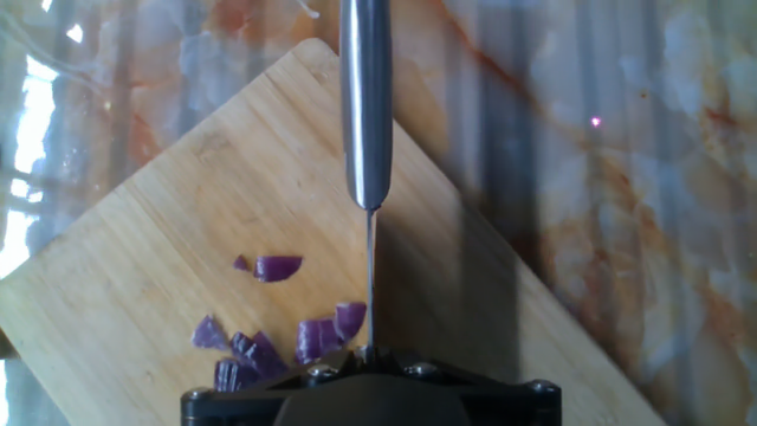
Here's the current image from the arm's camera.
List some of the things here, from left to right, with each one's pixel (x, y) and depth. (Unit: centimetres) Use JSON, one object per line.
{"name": "wooden cutting board", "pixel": [104, 316], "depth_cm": 28.6}
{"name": "purple onion piece", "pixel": [208, 334], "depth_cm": 28.3}
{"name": "purple onion piece", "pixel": [230, 374], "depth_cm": 27.7}
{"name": "purple onion piece", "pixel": [258, 352], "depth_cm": 28.0}
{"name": "purple onion piece", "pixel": [275, 269], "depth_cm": 28.8}
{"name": "purple onion piece", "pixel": [318, 337], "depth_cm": 28.2}
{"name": "purple onion piece", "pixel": [349, 317], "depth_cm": 28.3}

